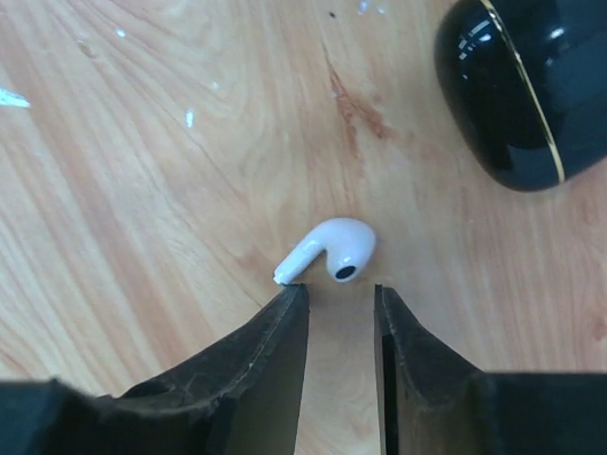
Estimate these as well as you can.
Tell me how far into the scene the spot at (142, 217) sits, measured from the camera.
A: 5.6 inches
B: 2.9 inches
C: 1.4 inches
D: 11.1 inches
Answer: A
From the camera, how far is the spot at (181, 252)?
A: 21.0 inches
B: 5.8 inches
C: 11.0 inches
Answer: B
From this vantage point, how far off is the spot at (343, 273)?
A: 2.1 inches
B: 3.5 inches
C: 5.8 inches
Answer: C
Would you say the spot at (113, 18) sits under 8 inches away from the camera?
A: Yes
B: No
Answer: A
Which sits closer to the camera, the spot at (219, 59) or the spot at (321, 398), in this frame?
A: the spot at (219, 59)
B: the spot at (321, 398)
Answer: A
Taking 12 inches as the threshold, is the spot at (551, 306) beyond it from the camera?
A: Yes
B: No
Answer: B
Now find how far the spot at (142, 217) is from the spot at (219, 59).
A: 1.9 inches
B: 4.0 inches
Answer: A
